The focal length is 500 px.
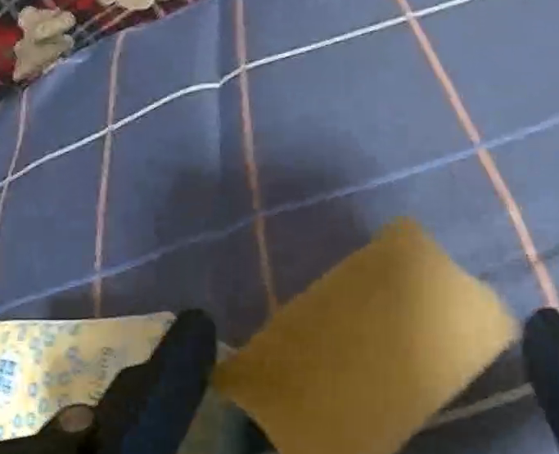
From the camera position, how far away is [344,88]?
8.71 inches

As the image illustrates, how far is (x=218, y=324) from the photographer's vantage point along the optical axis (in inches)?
7.36

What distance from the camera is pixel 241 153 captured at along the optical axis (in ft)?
0.738

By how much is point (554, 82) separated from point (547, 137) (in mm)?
31

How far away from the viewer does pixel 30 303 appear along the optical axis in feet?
0.782

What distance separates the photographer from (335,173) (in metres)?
0.200

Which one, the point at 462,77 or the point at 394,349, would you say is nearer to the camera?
the point at 394,349

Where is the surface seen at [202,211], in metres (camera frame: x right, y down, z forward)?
(-0.034, -0.006, 0.218)

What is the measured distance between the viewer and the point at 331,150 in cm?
20.6

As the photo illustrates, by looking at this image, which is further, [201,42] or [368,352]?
[201,42]

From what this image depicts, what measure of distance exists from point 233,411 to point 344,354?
64mm

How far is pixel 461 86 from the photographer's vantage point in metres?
0.197

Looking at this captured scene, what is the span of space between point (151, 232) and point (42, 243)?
79 mm

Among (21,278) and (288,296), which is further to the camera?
(21,278)

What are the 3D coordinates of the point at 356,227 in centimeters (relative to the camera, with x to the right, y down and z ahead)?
(2.8, 0.0, 18.3)

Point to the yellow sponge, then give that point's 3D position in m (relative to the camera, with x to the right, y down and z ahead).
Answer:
(367,363), at (0.018, 0.029, 0.102)

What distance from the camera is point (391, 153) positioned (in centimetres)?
19.4

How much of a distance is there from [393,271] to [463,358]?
0.081ft
